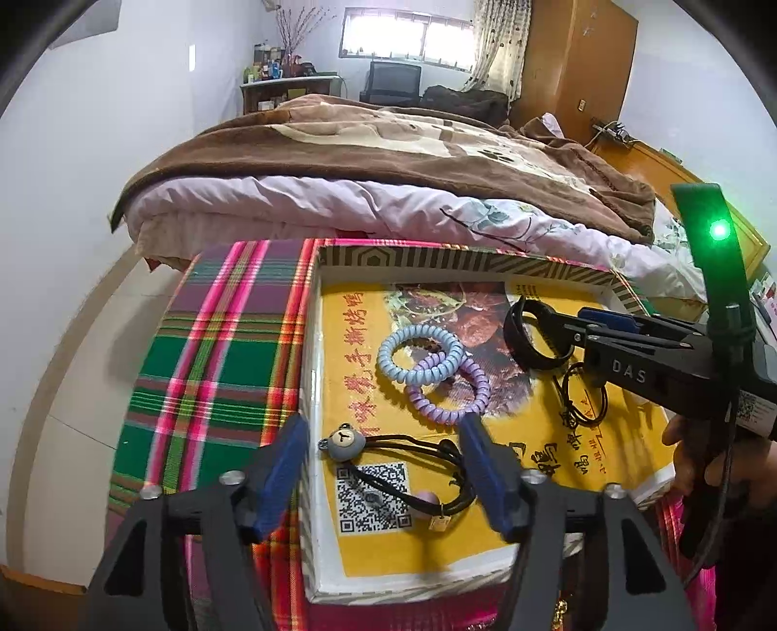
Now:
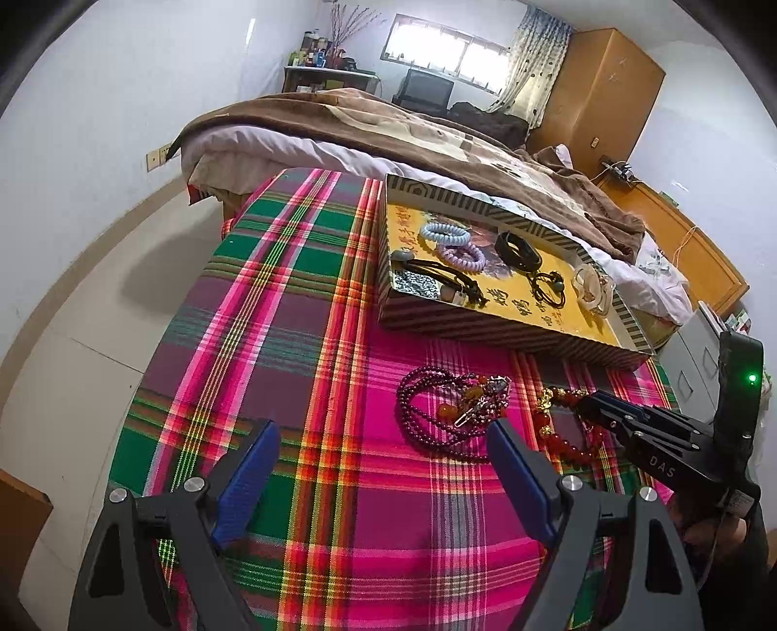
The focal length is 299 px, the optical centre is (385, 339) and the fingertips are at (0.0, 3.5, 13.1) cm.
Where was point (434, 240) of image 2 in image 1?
[402, 380]
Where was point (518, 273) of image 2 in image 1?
[541, 382]
